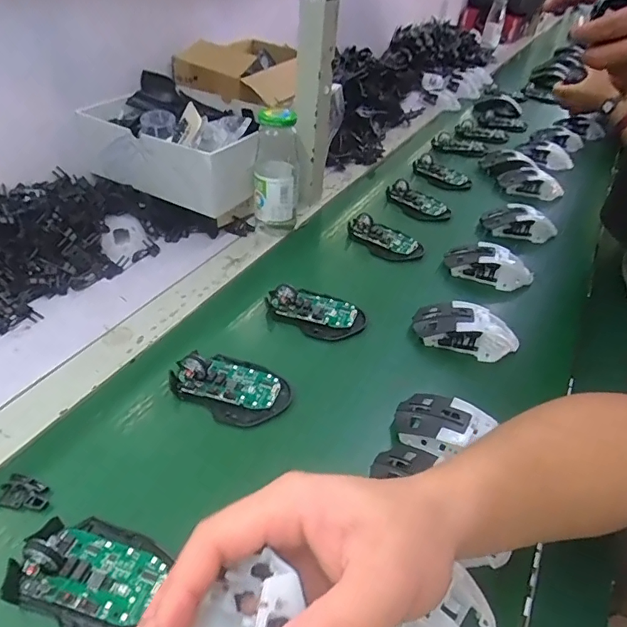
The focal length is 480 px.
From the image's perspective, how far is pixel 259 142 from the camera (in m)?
0.632

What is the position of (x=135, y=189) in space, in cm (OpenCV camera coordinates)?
(-25.3, -17.6, 68.9)

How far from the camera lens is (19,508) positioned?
1.234 feet

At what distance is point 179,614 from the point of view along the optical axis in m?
0.191

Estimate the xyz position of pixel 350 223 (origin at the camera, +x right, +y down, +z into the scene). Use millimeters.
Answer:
(54, -133, 716)

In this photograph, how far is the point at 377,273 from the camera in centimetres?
67.7

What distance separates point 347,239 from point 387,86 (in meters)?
0.609

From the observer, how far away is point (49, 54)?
0.634 metres

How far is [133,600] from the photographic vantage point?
1.061 ft

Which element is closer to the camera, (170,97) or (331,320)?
(331,320)

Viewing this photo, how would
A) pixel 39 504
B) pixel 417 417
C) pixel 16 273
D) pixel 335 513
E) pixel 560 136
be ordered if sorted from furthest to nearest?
pixel 560 136 → pixel 16 273 → pixel 417 417 → pixel 39 504 → pixel 335 513

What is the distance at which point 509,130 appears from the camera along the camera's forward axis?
1074mm

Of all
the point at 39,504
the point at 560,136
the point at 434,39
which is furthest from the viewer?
the point at 434,39

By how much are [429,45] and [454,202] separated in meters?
0.956

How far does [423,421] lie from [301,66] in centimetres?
48.3

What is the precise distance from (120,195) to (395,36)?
1118 mm

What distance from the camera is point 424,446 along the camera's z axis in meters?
0.429

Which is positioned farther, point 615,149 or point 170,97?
point 615,149

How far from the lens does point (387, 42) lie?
1429 millimetres

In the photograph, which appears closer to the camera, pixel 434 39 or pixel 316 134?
pixel 316 134

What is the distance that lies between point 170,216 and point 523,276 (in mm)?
489

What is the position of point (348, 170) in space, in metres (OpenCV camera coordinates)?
(0.065, -0.261, 0.887)

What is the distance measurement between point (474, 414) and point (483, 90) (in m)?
1.106
